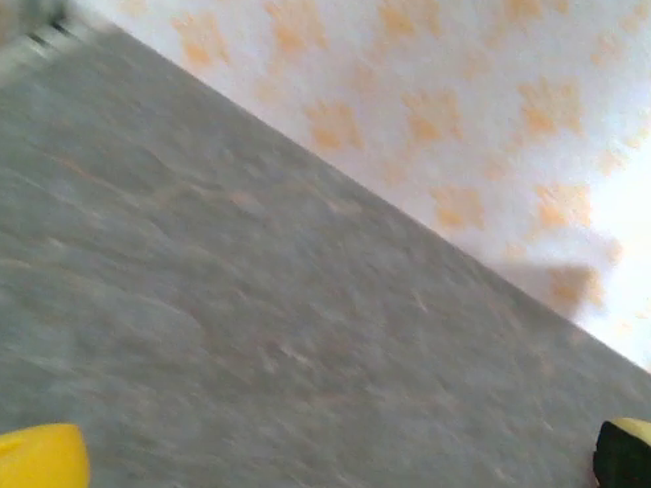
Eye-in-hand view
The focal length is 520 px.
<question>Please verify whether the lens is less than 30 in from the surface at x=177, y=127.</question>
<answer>yes</answer>
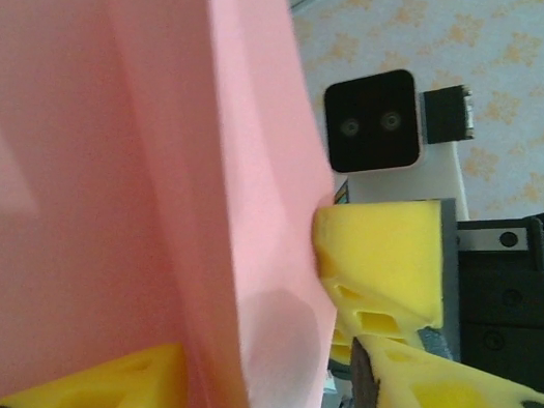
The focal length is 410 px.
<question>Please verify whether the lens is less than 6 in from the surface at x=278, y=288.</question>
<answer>yes</answer>
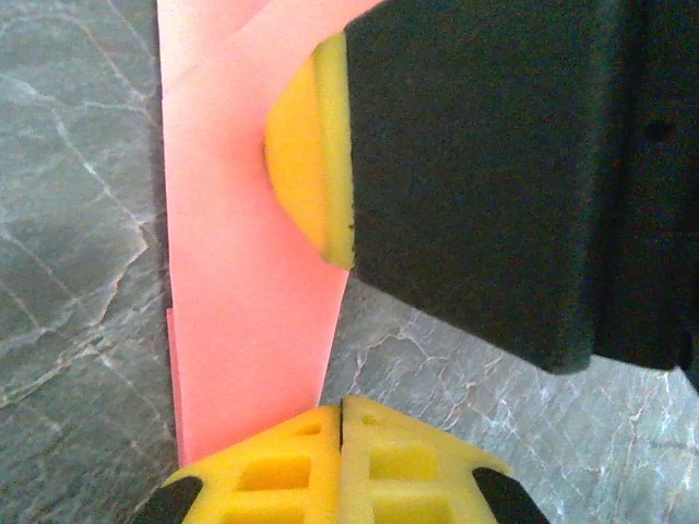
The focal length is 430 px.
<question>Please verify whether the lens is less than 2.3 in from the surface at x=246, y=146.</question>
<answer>no</answer>
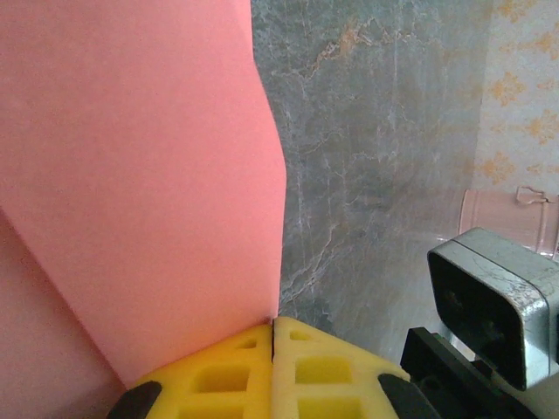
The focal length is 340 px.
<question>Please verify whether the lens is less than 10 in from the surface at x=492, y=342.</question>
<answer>yes</answer>
